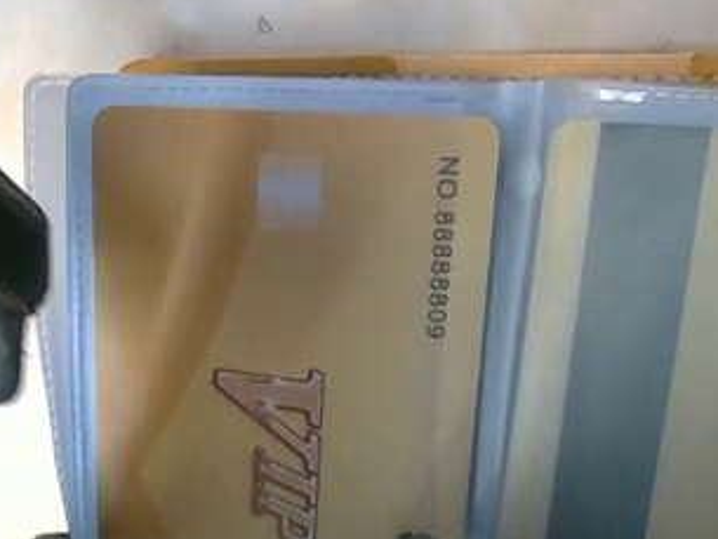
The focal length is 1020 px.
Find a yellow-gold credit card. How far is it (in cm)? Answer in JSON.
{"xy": [293, 224], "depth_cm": 13.1}
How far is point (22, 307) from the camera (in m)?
0.110
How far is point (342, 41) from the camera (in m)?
0.157
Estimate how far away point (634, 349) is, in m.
0.124
